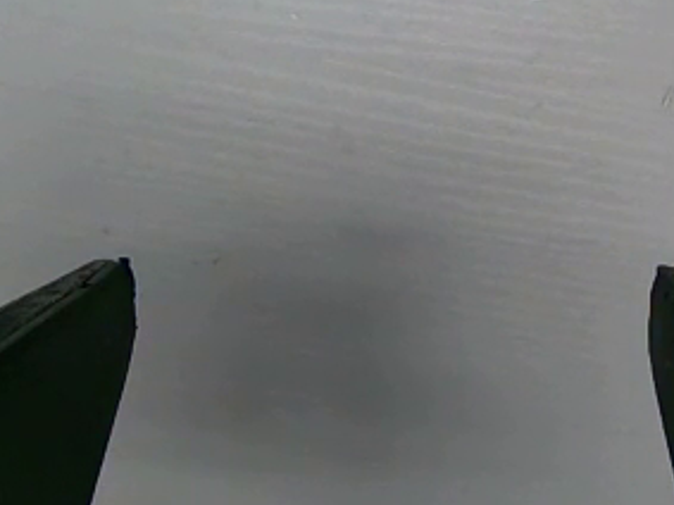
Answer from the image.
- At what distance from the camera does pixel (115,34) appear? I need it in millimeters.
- 268 millimeters
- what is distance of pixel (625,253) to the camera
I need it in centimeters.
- 28.1 centimeters
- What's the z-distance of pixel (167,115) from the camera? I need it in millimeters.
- 274 millimeters
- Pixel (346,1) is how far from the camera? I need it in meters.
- 0.261 meters
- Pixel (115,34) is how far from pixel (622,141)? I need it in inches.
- 5.9 inches
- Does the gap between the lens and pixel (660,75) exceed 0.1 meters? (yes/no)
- yes
